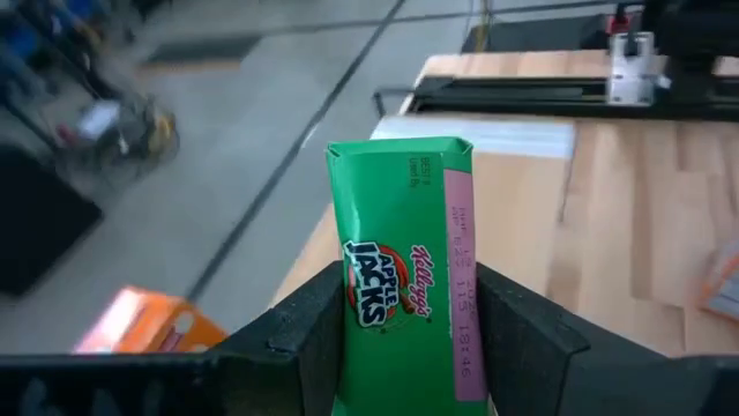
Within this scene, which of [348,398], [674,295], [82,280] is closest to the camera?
[348,398]

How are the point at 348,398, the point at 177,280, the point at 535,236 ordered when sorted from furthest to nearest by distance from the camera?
1. the point at 177,280
2. the point at 535,236
3. the point at 348,398

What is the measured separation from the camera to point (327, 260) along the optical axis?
0.31 metres

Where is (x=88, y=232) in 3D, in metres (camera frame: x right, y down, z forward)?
(-1.617, 0.121, 2.103)

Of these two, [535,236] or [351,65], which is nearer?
[535,236]

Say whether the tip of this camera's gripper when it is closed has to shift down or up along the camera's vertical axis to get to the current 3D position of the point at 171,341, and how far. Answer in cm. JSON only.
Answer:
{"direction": "down", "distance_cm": 4.0}

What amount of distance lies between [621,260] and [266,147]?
2.07 metres

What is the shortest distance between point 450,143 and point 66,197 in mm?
2504

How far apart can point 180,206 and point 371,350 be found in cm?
223.9

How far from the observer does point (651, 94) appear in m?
0.50

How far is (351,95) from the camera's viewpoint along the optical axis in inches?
91.88

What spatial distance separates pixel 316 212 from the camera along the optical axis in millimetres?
1768

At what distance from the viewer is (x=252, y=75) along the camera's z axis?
2882 millimetres

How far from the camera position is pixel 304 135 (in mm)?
2193

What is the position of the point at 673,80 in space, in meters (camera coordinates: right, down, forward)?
(0.382, -0.166, 0.469)

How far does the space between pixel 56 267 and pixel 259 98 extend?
1.55m

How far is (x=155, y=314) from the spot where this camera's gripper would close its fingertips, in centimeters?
12.4

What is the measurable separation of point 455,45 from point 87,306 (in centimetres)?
251.1

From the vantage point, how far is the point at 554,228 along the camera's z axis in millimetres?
277

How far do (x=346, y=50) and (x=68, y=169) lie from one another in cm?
218.5

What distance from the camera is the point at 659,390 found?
1.62 inches

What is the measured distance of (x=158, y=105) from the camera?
297.7 centimetres

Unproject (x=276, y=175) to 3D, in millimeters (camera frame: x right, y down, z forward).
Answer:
(-520, -197, 2025)

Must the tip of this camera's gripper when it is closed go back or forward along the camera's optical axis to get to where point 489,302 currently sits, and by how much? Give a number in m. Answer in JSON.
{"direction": "back", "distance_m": 0.024}

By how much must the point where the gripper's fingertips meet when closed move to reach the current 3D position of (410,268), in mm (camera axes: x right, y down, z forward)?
(-1, -6, -21)

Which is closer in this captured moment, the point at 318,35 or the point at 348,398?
the point at 348,398

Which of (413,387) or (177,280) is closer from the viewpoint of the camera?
(413,387)
